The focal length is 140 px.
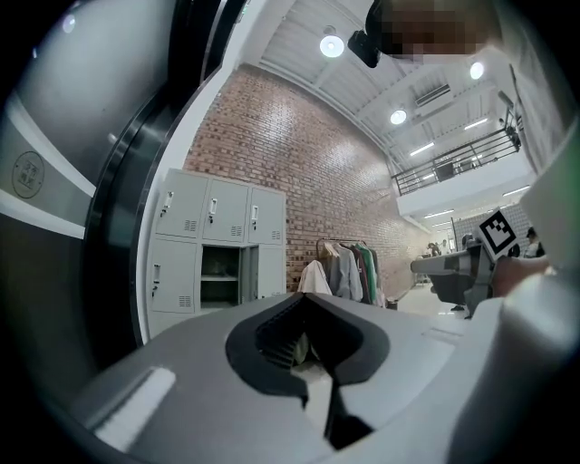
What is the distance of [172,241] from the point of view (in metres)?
0.625

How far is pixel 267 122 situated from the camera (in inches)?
62.53

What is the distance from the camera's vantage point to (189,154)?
104.2 cm

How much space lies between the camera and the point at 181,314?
56.5cm

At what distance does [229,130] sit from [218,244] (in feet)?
4.392

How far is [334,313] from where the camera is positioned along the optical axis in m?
0.072

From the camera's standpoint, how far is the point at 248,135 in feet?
4.621

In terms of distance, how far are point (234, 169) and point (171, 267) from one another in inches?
40.90

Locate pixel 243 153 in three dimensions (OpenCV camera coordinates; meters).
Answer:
(-0.509, -0.798, 1.335)

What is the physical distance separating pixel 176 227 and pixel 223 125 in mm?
1332

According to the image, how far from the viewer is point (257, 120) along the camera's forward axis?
1.515 m

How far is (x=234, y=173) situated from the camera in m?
1.251

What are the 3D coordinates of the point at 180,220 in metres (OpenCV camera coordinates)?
(-0.637, -0.038, 0.673)

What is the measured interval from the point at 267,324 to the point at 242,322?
0.014 meters

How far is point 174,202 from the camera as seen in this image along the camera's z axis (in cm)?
66.5

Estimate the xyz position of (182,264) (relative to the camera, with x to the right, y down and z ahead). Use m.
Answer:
(-0.598, 0.206, 0.632)

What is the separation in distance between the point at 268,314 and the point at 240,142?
170.3cm
